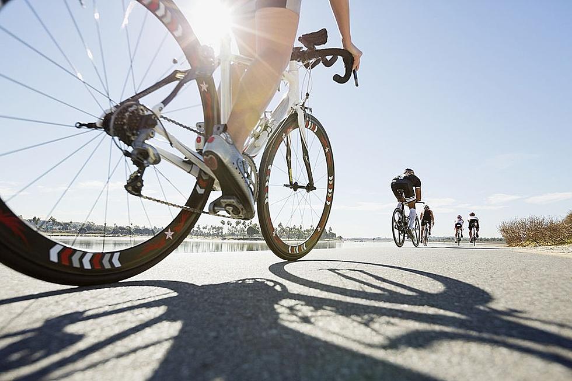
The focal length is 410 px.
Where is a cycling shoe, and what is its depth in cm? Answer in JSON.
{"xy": [229, 177], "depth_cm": 113.9}
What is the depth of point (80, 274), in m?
1.015
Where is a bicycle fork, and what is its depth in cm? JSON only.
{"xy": [303, 154], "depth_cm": 203.6}
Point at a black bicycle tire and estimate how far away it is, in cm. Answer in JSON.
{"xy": [264, 191], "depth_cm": 160.3}
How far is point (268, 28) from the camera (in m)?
1.233
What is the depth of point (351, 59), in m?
1.735
